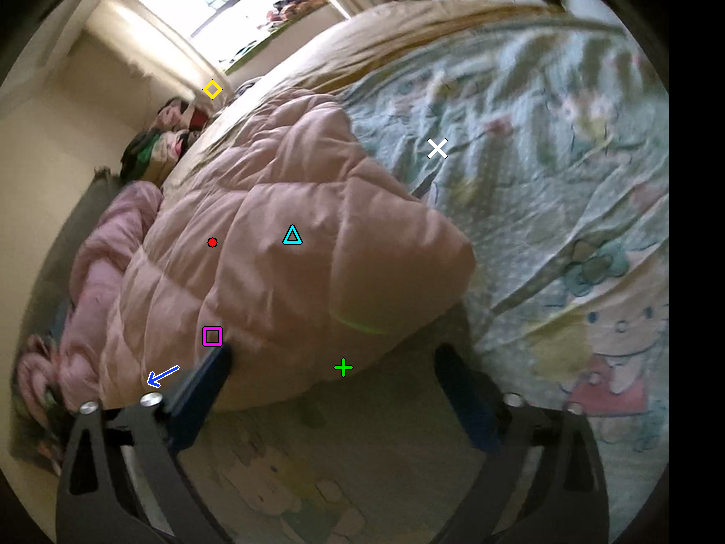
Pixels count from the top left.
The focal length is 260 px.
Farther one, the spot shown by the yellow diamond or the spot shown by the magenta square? Probably the spot shown by the yellow diamond.
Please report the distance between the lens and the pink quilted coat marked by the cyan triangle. 9.6 cm or so.
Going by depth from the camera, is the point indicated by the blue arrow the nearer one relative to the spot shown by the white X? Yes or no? Yes
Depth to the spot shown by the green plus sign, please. I'd estimate 10.5 cm.
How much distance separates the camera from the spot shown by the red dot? 12.8 cm or so.
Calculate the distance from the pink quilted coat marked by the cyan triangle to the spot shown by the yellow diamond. Estimated: 250.3 cm.
